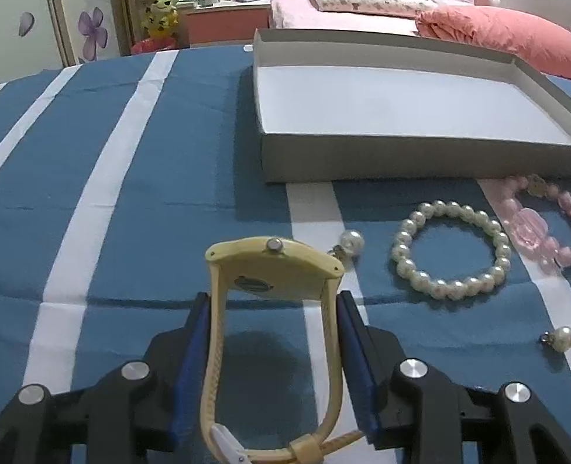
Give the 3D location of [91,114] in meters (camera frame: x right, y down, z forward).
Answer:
(-0.173, -0.104, 0.276)

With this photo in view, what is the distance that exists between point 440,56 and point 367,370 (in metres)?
0.381

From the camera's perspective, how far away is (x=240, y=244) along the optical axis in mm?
117

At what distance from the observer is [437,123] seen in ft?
0.880

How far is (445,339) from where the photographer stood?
146mm

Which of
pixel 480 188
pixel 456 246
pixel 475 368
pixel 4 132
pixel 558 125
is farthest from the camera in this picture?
pixel 558 125

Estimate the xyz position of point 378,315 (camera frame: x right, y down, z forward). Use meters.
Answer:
(0.042, 0.038, 0.155)

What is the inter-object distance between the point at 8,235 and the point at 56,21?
1.398 metres

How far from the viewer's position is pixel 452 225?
0.630 feet

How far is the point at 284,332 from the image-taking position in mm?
149

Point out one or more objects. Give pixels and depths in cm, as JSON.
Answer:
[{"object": "grey tray", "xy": [423, 158], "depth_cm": 20.2}, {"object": "yellow watch", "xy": [274, 269], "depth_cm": 11.8}]

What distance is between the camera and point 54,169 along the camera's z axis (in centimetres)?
22.3

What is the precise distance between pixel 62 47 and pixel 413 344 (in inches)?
62.42

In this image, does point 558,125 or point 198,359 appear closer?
point 198,359

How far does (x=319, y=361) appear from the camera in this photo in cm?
14.1

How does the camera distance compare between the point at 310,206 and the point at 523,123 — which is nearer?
the point at 310,206

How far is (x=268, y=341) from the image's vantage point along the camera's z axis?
14.7 cm

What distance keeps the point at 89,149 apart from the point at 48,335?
154 millimetres
